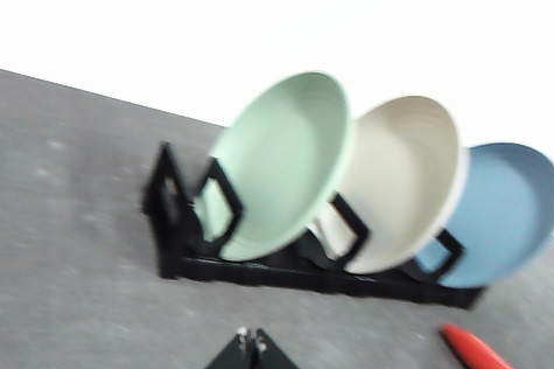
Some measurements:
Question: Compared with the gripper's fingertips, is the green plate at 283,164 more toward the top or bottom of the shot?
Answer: top

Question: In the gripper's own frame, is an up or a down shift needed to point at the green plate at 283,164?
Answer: down

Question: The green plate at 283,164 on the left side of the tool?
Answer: no

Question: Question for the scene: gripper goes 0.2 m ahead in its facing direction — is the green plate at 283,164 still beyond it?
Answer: yes

